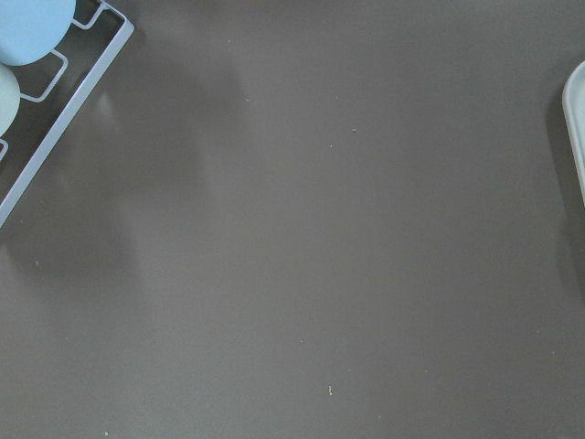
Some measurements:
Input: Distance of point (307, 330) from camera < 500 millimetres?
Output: yes
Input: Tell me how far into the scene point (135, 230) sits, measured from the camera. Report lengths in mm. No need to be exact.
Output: 351
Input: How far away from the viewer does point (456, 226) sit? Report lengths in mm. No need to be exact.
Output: 331
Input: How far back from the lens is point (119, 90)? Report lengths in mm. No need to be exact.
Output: 356
